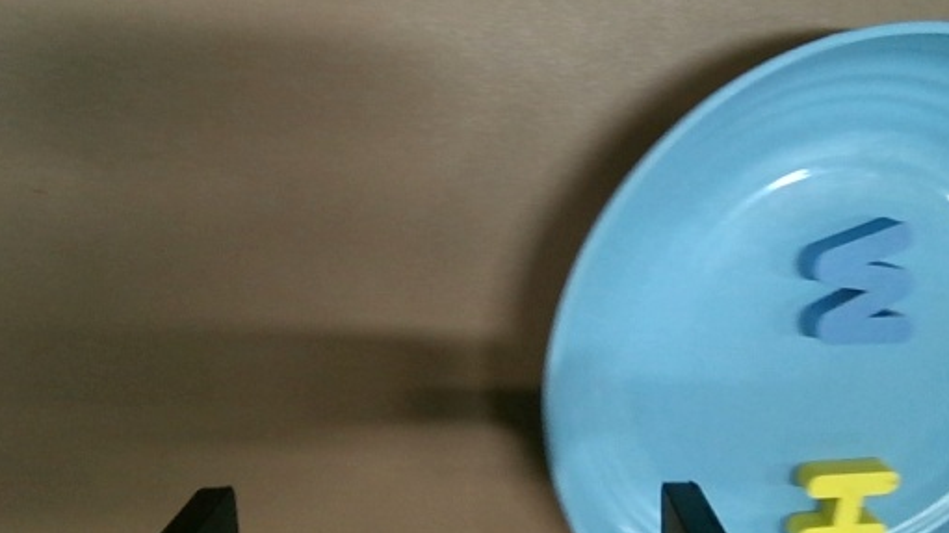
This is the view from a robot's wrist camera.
**How far forward until the jaws are level with the blue plate at (x=680, y=286)? Give it in inches.**
2.0 in

**is the gripper right of the blue plate at (x=680, y=286)
Reply YES or NO.**
NO

